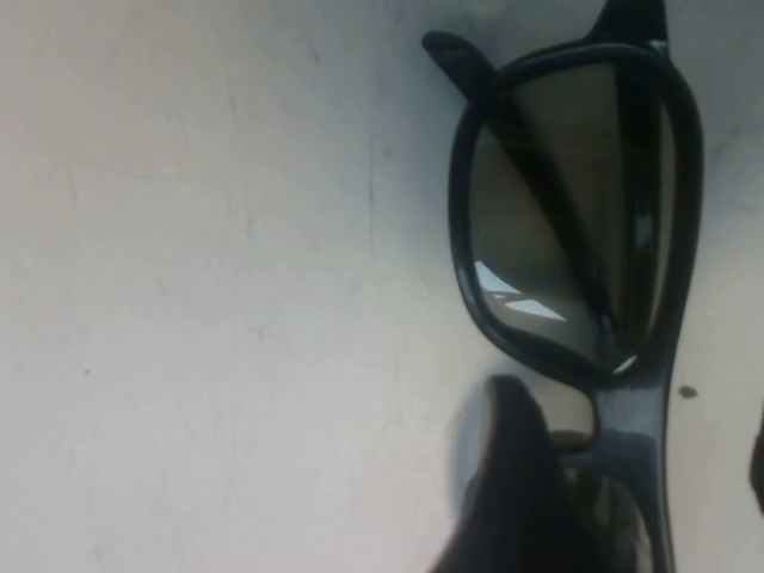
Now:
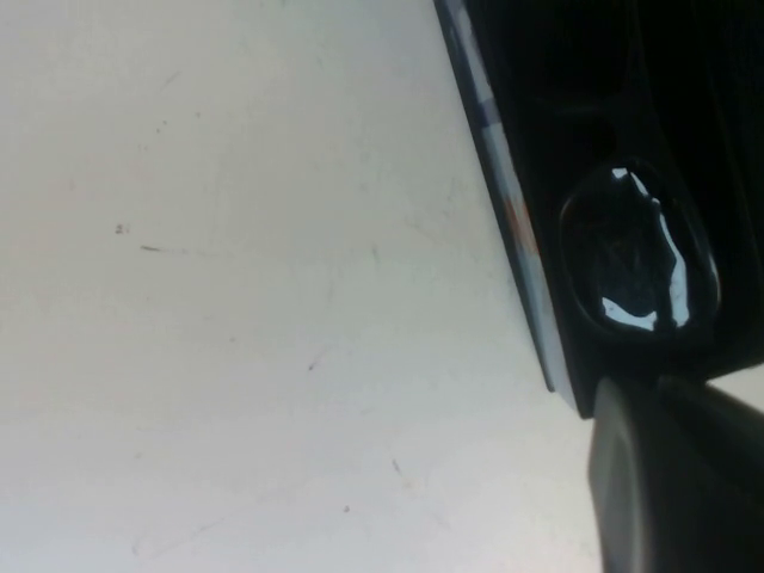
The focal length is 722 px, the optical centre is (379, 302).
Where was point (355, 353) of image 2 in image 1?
out of view
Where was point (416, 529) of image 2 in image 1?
out of view
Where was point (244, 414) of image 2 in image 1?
out of view
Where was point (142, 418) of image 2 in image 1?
out of view
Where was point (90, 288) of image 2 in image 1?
out of view
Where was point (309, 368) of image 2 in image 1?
out of view
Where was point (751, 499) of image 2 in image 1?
on the gripper
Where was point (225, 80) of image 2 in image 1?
out of view
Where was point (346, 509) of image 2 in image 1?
out of view
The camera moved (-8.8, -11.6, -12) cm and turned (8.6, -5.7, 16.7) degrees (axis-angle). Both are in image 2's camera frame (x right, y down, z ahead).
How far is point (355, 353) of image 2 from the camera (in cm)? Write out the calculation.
Match in image 1: out of view, so can't triangulate
Estimated depth ≈ 25.0 cm
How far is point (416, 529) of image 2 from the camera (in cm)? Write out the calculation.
Match in image 1: out of view, so can't triangulate
Estimated depth ≈ 25.8 cm
